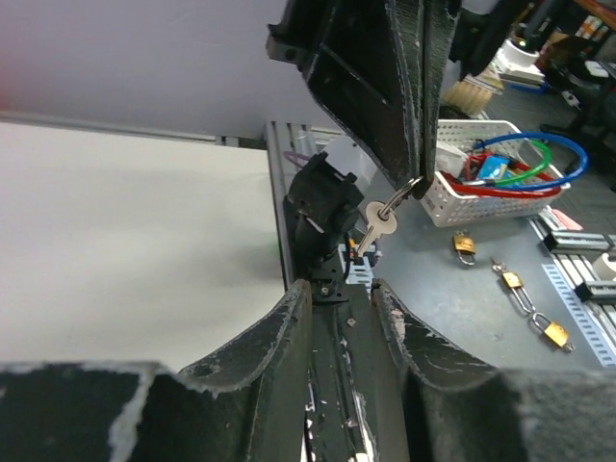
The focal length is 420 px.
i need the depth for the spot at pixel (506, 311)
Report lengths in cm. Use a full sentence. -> The spot at pixel (506, 311) lies at roughly 61.5 cm from the camera.
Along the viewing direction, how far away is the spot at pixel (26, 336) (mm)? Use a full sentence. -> The spot at pixel (26, 336) sits 449 mm from the camera.
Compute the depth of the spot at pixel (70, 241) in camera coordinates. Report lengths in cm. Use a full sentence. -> The range from the camera to the spot at pixel (70, 241) is 53.7 cm.
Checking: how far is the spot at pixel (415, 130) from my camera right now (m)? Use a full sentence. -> The spot at pixel (415, 130) has a depth from the camera of 0.162 m.
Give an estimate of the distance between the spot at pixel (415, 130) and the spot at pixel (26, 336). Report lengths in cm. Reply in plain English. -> Straight-line distance, the spot at pixel (415, 130) to the spot at pixel (26, 336): 46.1 cm.
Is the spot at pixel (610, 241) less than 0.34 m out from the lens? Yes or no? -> No.
